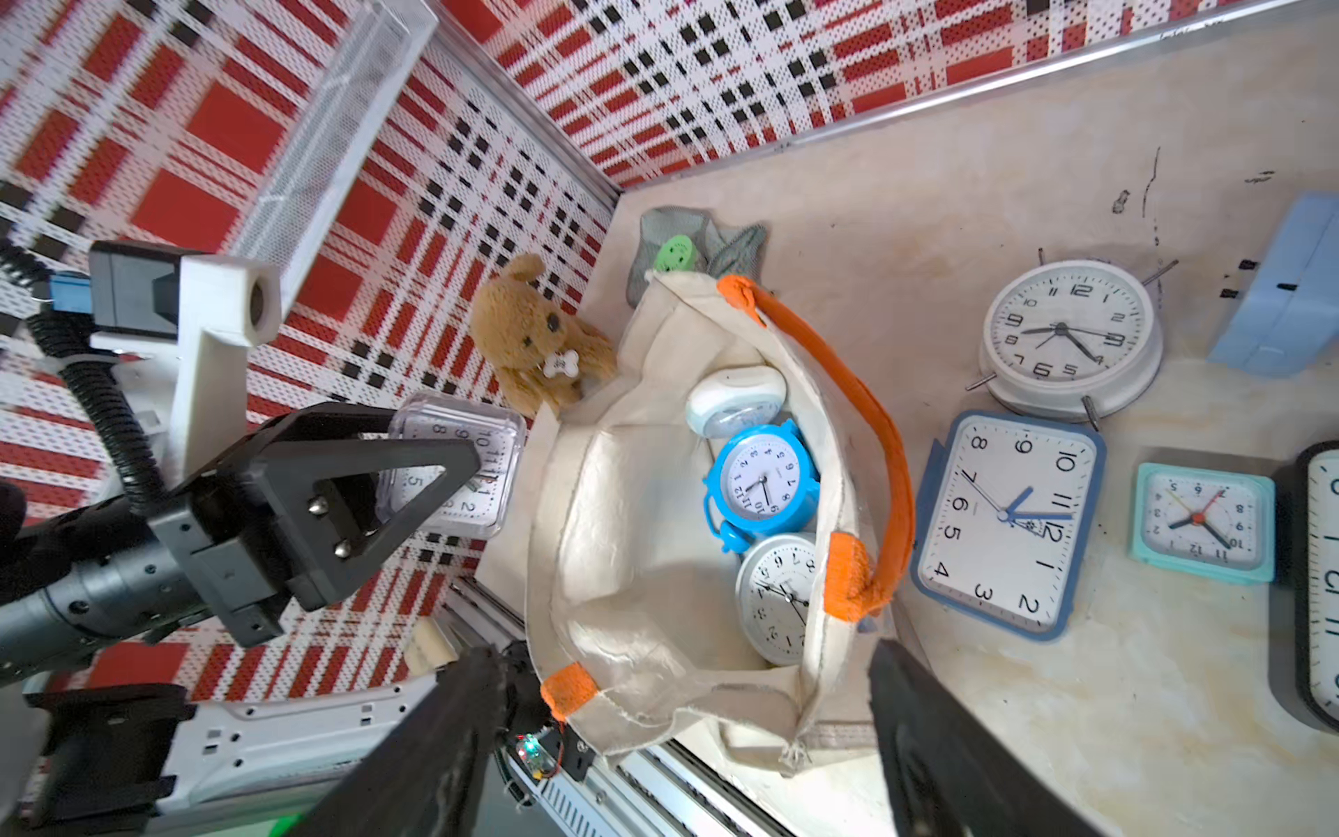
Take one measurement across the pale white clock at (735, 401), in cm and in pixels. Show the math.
True size ≈ 6.7 cm
Opposite edges: (722, 369), (747, 428)
Size in pixels = √((747 - 722)² + (428 - 369)²) = 64 px
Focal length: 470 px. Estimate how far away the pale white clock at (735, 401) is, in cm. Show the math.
Distance from the camera = focal length · true size / size in pixels = 470 · 6.7 / 64 = 49.2 cm
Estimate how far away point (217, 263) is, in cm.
17.9
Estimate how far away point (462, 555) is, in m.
0.815
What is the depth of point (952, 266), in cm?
47.2
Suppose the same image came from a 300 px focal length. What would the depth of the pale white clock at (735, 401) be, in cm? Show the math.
Distance from the camera = focal length · true size / size in pixels = 300 · 6.7 / 64 = 31.4 cm
